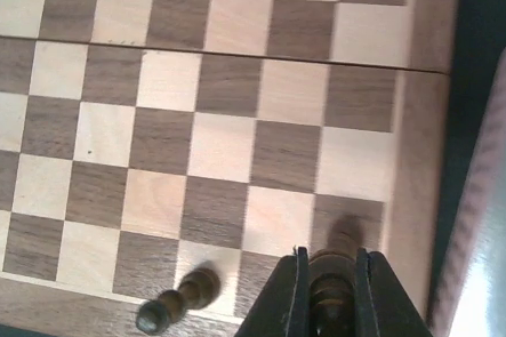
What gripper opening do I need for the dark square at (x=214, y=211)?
1.1 in
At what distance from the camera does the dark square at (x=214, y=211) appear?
8.0 in
